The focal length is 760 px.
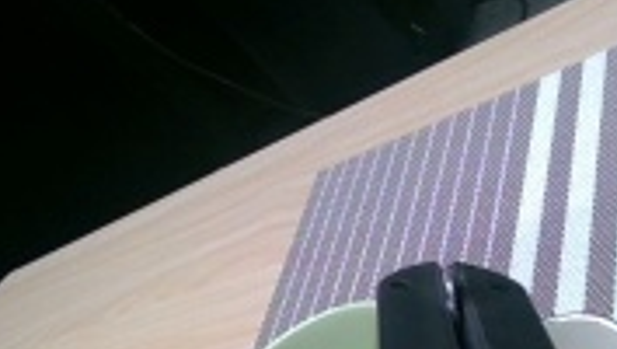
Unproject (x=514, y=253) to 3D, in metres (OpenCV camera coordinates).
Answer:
(0.083, 0.031, 0.299)

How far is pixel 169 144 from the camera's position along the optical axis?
1.777 meters

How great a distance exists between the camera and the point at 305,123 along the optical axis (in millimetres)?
1812

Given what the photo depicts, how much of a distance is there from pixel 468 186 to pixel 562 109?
5.4 cm

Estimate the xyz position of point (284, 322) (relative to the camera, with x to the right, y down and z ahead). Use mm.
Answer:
(-12, 76, 383)

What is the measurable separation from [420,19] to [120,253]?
1.336 m

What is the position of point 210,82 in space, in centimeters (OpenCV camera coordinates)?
(-21.1, -19.9, 173.6)

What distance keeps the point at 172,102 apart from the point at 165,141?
89mm

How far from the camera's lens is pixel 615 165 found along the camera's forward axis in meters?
0.291

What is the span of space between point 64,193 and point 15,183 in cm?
10.1

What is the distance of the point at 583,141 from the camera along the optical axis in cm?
31.3

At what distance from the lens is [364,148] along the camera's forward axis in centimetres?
44.4

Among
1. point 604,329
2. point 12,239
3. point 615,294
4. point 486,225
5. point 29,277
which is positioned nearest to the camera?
point 604,329

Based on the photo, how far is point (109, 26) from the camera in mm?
1617

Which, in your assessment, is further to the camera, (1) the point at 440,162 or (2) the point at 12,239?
(2) the point at 12,239

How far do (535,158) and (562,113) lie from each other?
1.00 inches

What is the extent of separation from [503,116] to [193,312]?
0.220m

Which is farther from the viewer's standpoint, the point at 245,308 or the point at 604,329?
the point at 245,308

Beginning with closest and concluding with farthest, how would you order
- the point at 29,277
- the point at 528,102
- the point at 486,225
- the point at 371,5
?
the point at 486,225, the point at 528,102, the point at 29,277, the point at 371,5

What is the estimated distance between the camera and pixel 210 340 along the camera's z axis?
0.425 meters

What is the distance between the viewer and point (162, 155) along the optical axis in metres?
1.759

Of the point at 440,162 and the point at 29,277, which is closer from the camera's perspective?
the point at 440,162

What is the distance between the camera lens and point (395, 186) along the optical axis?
1.285 ft
